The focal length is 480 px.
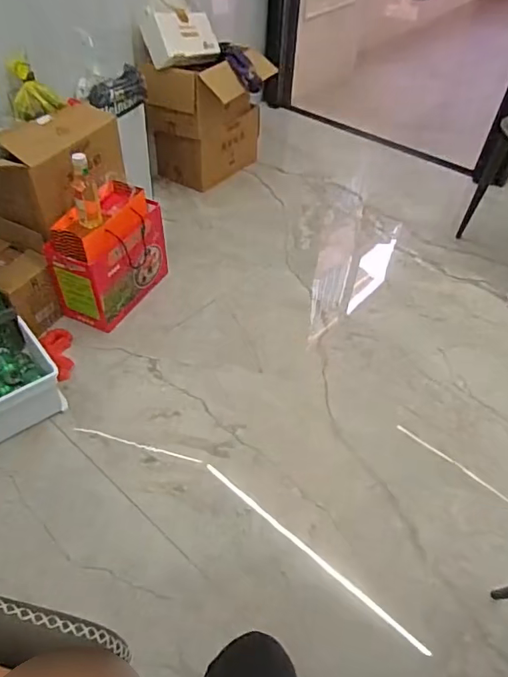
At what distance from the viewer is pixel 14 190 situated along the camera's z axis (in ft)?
4.609

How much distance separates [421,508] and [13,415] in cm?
112.0

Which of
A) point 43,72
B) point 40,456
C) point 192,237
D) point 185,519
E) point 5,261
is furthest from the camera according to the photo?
point 192,237

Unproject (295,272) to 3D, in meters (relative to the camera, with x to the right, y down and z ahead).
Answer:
(0.151, -0.232, 1.887)

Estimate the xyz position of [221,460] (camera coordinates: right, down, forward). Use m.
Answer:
(-0.091, 0.345, 1.310)

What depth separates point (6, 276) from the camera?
149.8cm

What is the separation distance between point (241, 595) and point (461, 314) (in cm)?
125.7

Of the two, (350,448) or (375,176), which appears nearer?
(350,448)

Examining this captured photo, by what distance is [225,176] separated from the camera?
7.947ft

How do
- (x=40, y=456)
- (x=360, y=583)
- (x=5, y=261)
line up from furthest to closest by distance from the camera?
(x=5, y=261) > (x=40, y=456) > (x=360, y=583)

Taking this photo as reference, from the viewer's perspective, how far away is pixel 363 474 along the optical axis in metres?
1.235

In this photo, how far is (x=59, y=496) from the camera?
1.204m

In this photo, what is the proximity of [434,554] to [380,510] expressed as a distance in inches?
7.30

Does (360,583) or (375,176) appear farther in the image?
(375,176)

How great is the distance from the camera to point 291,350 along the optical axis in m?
1.613

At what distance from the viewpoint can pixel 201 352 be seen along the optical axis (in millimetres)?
1580

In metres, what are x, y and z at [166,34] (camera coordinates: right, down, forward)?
(-0.329, -1.091, 1.927)

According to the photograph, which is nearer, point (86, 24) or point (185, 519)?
point (185, 519)

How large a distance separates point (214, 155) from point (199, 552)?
5.788 ft

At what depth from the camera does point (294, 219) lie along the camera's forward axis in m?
2.191

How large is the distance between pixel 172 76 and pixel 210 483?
160.4cm

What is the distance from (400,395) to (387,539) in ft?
1.478

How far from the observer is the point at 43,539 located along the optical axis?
1.119 meters
